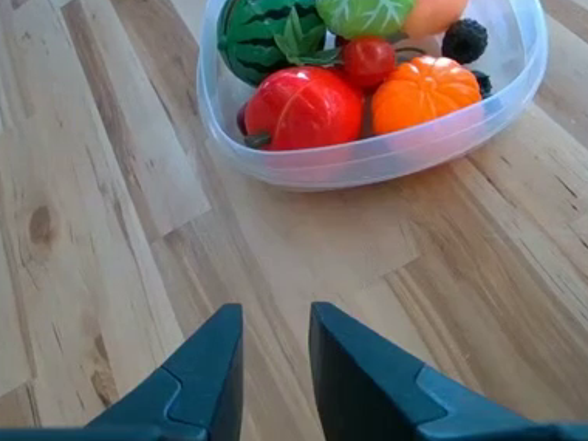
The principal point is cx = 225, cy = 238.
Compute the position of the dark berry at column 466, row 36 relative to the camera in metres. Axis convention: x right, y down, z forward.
[0.130, -0.113, 0.277]
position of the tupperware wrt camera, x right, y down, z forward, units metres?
[0.075, -0.041, 0.250]
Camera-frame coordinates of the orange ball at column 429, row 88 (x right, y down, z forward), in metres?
[0.101, -0.077, 0.255]
